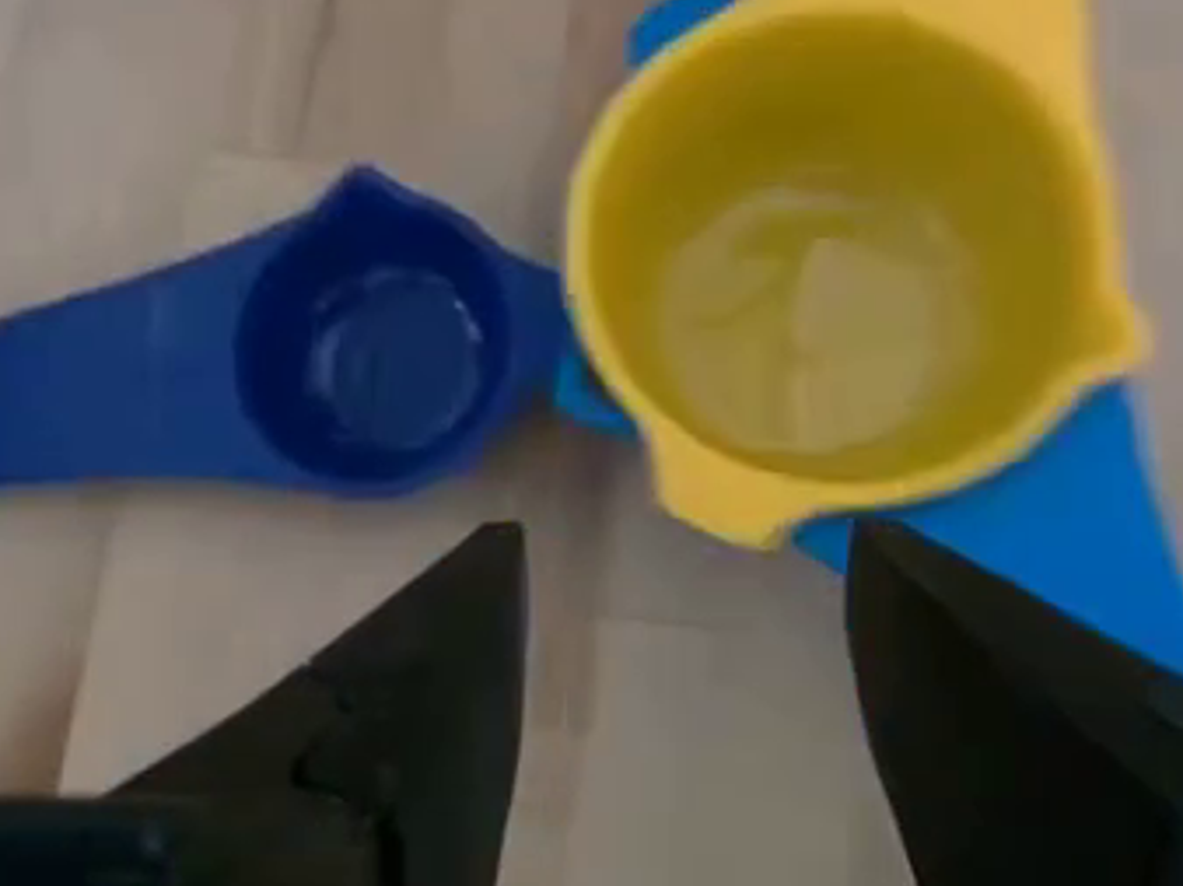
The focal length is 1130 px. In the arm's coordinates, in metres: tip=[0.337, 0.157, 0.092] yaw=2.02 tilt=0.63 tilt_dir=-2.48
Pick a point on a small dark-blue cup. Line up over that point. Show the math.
Small dark-blue cup: at (365, 365)
Spot straight below the gripper: (713, 612)
Error right in the image ~ -0.061 m
Error up in the image ~ 0.044 m
Image right, in the arm's axes = (cos(yaw), sin(yaw)) = (cos(2.02), sin(2.02)) = (-0.434, 0.901)
Image up, in the arm's axes = (-sin(yaw), cos(yaw)) = (-0.901, -0.434)
Move = error right * image right + error up * image up = -0.061 * (-0.434, 0.901) + 0.044 * (-0.901, -0.434) = (-0.013, -0.074) m
New position = tip + move = (0.337, 0.157) + (-0.013, -0.074) = (0.324, 0.083) m
Distance to move = sqrt((-0.013)**2 + (-0.074)**2) = 0.075 m
Lined up already (within 0.02 m)? 0.075 >= 0.02, so no
